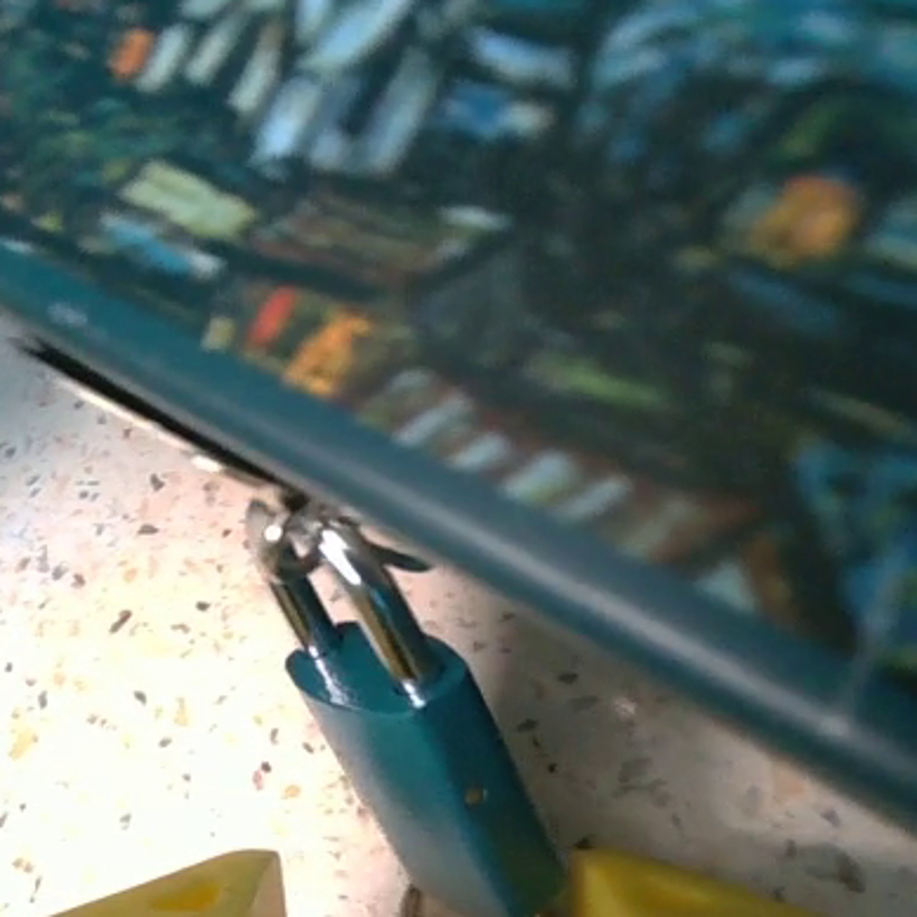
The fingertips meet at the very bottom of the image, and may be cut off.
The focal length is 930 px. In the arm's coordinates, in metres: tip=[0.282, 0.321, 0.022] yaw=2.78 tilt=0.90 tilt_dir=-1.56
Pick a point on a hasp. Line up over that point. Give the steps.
Hasp: pixel (272, 541)
Where the gripper would land: (425, 896)
Error right in the image ≈ 0.002 m
Error up in the image ≈ 0.026 m
Image right, in the arm's axes = (cos(yaw), sin(yaw)) = (cos(2.78), sin(2.78)) = (-0.935, 0.354)
Image up, in the arm's axes = (-sin(yaw), cos(yaw)) = (-0.354, -0.935)
Move = error right · image right + error up · image up = 0.002 · (-0.935, 0.354) + 0.026 · (-0.354, -0.935) = (-0.011, -0.024) m
New position = tip + move = (0.282, 0.321) + (-0.011, -0.024) = (0.271, 0.297) m
Distance to move = √((-0.011)² + (-0.024)²) = 0.026 m
Lined up before moving (within 0.02 m)? 0.026 ≥ 0.02, so no
